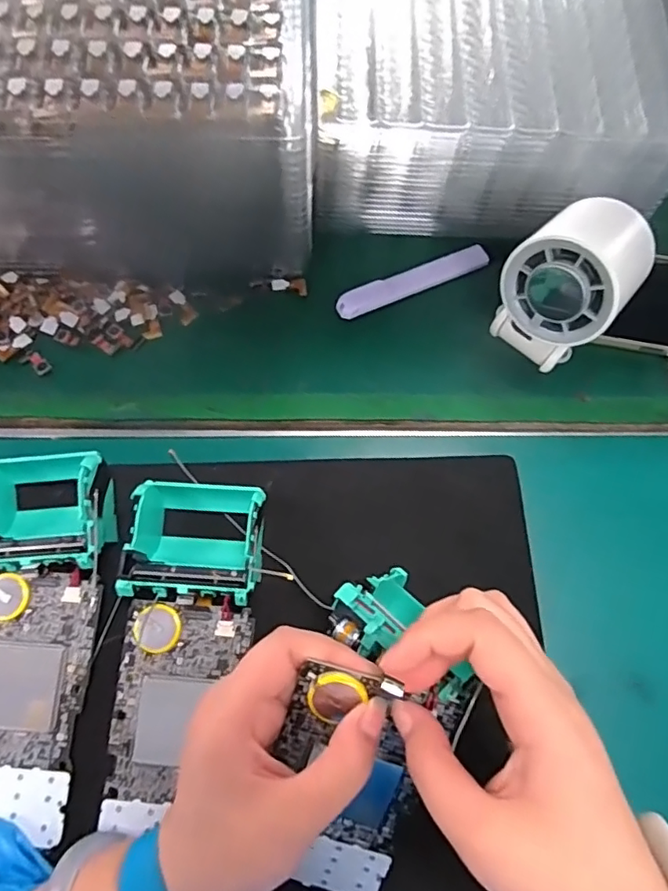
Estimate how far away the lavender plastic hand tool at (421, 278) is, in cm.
37.2
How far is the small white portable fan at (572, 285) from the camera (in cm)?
32.4
